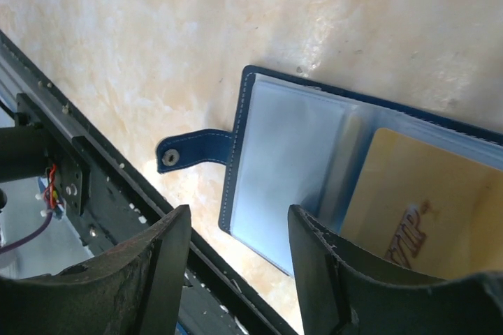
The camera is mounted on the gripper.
**If the goal is to move the gripper toward the card holder seen at <291, 153>, is the correct sideways direction left or right?**
right

**From the camera's view, to reach the card holder seen at <291, 153>, which way must the gold card seen at <446, 214> travel horizontally?**
left

**To put the card holder seen at <291, 153> at the gold card seen at <446, 214>, which way in the frame must it move? Answer with up or down.**
down

**The gold card seen at <446, 214> is staying where it is; to get the card holder seen at <291, 153> there, must it go farther from the camera or closer to it?**
closer

